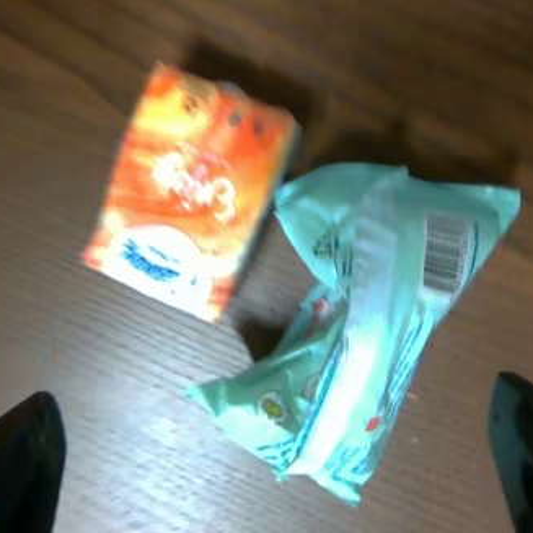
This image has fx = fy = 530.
Input: Tell me the along-axis distance from the gripper's tips to the orange snack packet located at (207, 142). A rough figure will do.
Output: 95 millimeters
Input: How far does the teal packet located at (392, 233) sit to either side of the jaws? A rough figure will do.
Output: Right by 38 millimeters
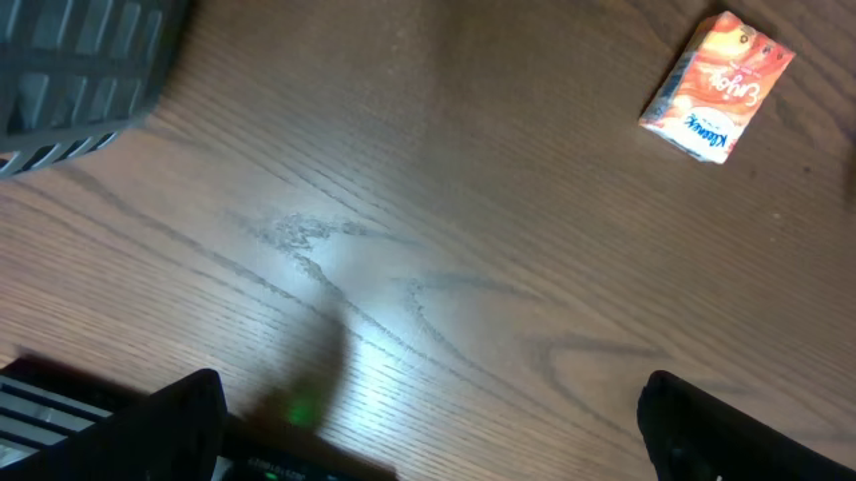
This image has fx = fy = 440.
Input: Tell me the along-axis distance from the gripper's tips to the orange box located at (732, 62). A rough figure will do.
Output: 202 millimeters
Input: How far does the orange box sit to either side of the jaws? A rough figure will do.
Output: Right by 177 millimeters
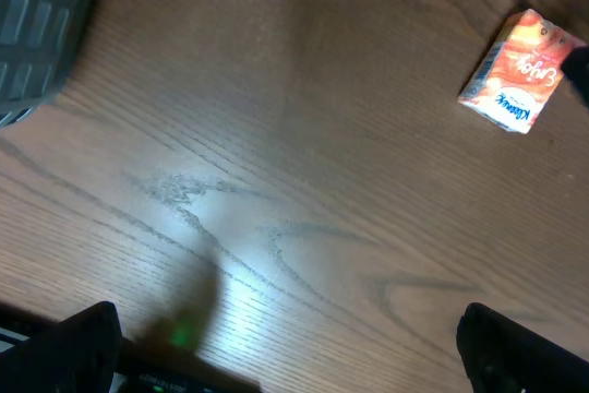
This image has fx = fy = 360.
Input: Tell me the along-axis distance from the gripper's tips to the orange pack. A rough figure will do.
Output: 198 millimeters
Input: How far does the orange pack sit to either side of the jaws? A rough figure will do.
Output: Right by 168 millimeters
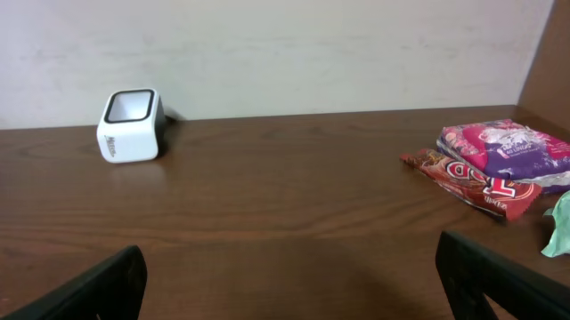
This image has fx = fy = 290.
Input: Tell me the along-axis distance from the gripper's tips to the teal packet located at (553, 252). A rough figure will do.
Output: 153 millimeters
Input: How far does the brown-red snack packet located at (500, 196) sit to either side of the jaws? A rough figure will do.
Output: Right by 236 millimeters
